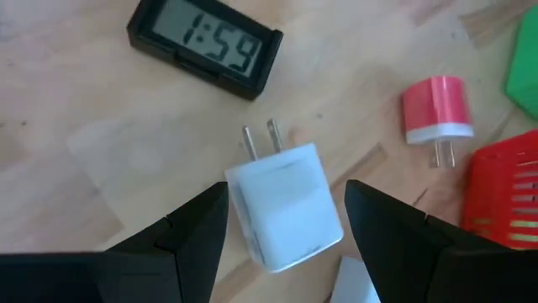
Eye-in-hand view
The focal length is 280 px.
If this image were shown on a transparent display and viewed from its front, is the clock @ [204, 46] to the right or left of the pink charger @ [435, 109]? left
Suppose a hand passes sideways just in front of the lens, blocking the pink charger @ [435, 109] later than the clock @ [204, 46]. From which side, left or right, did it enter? left
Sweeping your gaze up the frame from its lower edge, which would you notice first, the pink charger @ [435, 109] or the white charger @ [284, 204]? the white charger
